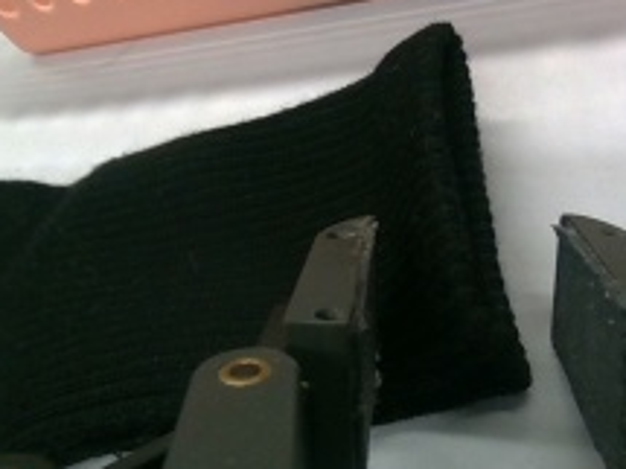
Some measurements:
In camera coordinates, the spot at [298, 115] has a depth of 13.9 centimetres.
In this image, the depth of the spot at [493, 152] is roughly 13.4 centimetres.
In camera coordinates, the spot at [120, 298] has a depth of 13.2 centimetres.
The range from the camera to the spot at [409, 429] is 9.6 centimetres.
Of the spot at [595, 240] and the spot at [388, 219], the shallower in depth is the spot at [595, 240].
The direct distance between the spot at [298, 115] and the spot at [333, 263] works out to 6.5 centimetres.
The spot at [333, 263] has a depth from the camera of 8.2 centimetres.
